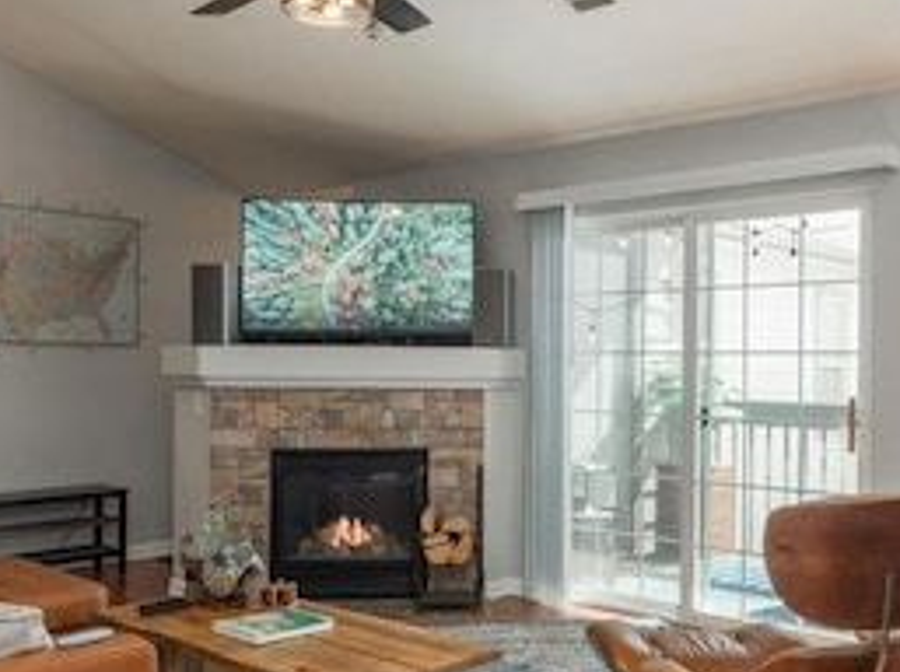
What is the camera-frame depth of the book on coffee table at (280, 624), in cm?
335.5
